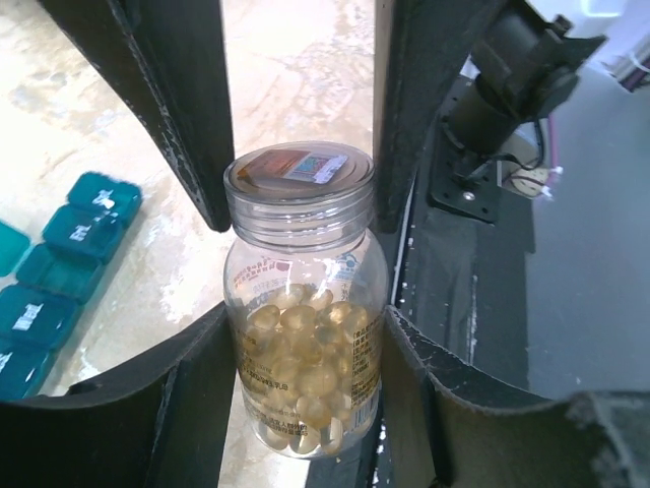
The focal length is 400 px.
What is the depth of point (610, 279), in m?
0.379
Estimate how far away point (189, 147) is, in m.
0.086
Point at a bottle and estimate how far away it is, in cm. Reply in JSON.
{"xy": [306, 275], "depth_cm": 10.4}
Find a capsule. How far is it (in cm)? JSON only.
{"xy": [315, 412], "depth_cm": 12.0}
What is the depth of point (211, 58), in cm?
9.8
